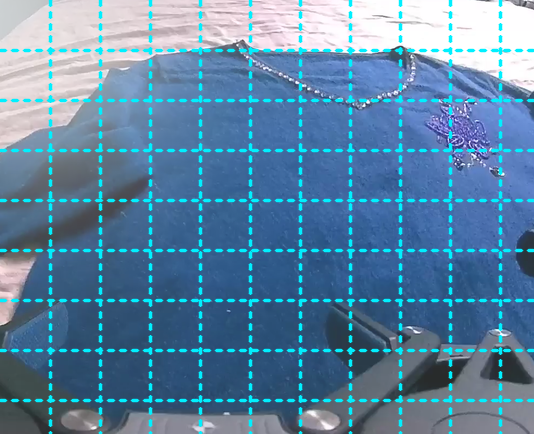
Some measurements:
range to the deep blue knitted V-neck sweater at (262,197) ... 10in
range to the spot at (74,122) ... 11in
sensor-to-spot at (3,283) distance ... 7in
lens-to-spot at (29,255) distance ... 8in
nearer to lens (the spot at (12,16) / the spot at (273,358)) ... The spot at (273,358)
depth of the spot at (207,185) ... 10in
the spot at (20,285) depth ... 7in
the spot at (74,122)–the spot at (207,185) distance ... 5in
